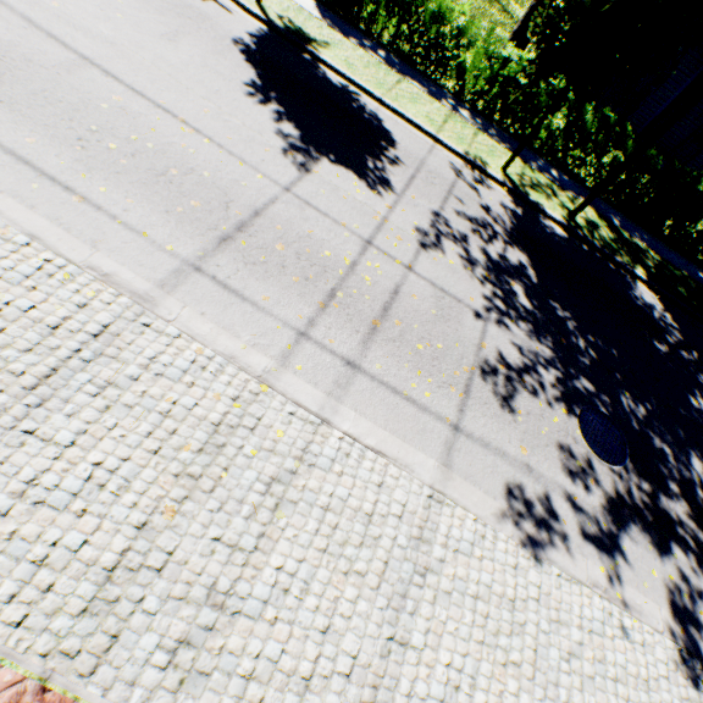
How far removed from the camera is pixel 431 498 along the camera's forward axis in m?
5.11

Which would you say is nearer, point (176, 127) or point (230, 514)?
point (230, 514)

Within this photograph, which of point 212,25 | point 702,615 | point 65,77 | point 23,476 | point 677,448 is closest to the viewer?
point 23,476

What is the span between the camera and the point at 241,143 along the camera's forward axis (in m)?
7.51

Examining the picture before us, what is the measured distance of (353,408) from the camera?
17.7 feet

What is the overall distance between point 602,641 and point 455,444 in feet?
9.95

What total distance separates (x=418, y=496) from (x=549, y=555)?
2.14 meters

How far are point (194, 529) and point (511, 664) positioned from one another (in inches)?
153

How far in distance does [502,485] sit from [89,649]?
16.8ft

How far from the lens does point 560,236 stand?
1087 cm

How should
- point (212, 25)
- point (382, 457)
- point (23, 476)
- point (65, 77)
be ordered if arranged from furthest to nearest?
1. point (212, 25)
2. point (65, 77)
3. point (382, 457)
4. point (23, 476)

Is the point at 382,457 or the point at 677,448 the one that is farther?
the point at 677,448

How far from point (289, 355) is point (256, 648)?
3.32 meters

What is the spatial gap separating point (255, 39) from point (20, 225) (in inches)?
319

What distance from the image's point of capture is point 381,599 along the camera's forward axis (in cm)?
419

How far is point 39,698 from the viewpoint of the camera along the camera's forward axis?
114 inches

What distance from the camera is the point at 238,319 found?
5418 mm

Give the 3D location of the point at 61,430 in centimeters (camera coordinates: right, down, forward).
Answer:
(-293, 80, 387)

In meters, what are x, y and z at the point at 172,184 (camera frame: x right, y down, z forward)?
(-2.85, -2.64, 6.27)

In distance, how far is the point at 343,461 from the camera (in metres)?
4.89

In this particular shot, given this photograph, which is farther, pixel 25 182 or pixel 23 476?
pixel 25 182

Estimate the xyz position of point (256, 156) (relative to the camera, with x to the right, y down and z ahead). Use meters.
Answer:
(-1.79, -3.66, 7.48)

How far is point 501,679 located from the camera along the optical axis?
4236 millimetres
